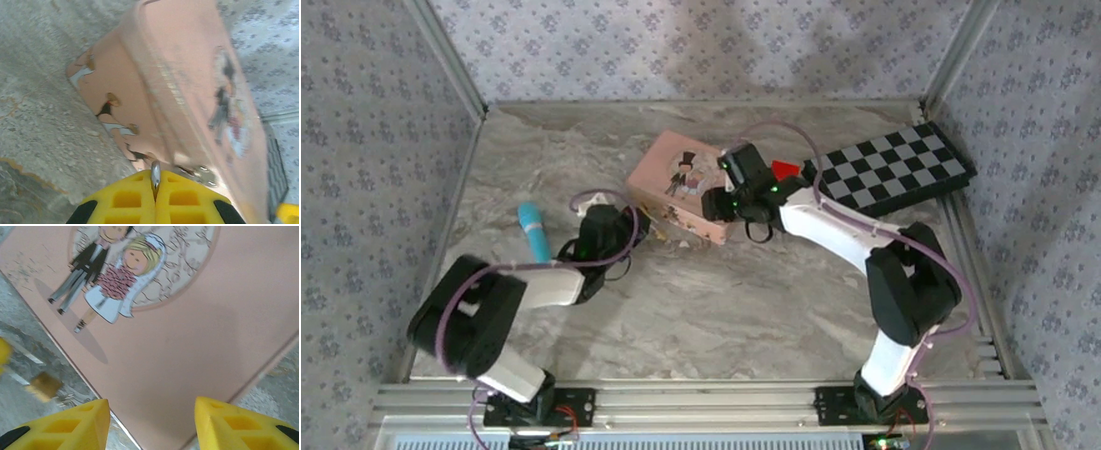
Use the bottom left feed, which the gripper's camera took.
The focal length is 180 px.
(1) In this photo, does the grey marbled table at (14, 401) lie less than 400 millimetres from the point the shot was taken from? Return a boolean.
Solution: true
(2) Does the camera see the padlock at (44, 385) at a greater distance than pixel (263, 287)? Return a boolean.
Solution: true
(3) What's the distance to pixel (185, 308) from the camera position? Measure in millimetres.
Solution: 116
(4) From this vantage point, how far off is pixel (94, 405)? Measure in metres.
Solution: 0.082
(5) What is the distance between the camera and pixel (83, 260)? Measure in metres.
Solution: 0.145
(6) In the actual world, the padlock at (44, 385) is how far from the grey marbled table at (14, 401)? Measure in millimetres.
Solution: 125
